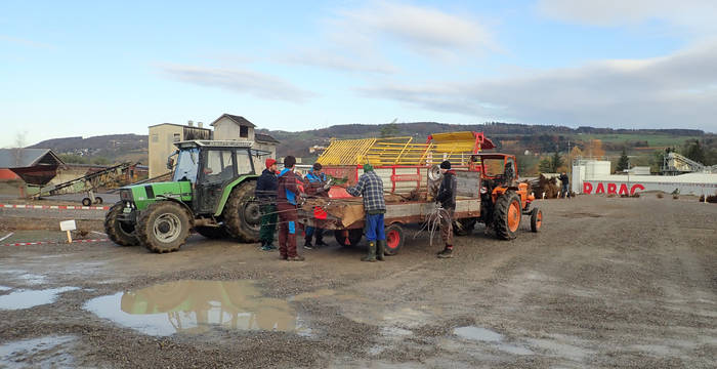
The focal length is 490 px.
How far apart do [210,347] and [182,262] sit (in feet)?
15.6

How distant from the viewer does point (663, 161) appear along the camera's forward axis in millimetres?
73438

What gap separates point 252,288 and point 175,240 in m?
3.70

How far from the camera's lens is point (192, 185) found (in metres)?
10.9

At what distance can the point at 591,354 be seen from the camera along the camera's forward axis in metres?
4.79

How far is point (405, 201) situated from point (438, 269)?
6.91ft

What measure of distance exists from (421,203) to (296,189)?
2.73 metres

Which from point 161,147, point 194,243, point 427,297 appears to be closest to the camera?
point 427,297

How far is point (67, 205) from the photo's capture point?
2267cm

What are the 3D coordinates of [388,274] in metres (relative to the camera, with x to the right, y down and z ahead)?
(0.51, 1.51, 8.33)

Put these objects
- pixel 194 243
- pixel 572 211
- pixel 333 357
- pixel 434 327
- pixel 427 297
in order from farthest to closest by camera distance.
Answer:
pixel 572 211 > pixel 194 243 > pixel 427 297 > pixel 434 327 > pixel 333 357

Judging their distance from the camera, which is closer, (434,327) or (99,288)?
(434,327)

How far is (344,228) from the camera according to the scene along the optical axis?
9.24 m

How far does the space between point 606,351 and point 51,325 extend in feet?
19.3

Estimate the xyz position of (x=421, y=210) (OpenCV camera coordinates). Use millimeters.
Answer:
(1329, 551, 10414)

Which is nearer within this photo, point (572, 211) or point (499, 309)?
point (499, 309)

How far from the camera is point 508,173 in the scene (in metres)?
12.9

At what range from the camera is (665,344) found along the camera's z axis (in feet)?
16.6

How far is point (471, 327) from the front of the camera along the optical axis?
5.59 m

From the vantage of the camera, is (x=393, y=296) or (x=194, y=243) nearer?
(x=393, y=296)

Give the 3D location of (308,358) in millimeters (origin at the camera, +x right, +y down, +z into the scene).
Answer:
(-460, 1609, 4574)

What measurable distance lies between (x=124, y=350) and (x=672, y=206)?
88.3 ft

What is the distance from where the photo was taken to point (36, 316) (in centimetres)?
581
